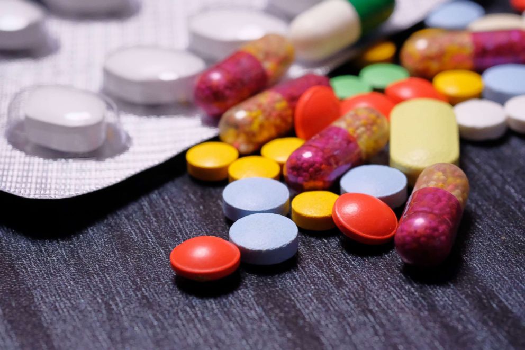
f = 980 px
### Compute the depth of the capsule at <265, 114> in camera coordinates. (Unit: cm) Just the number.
14.3

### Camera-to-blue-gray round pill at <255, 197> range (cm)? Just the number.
13.1

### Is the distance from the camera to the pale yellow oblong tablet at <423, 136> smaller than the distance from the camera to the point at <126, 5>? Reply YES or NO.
YES

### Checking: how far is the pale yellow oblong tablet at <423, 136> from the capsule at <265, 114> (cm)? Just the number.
2.3

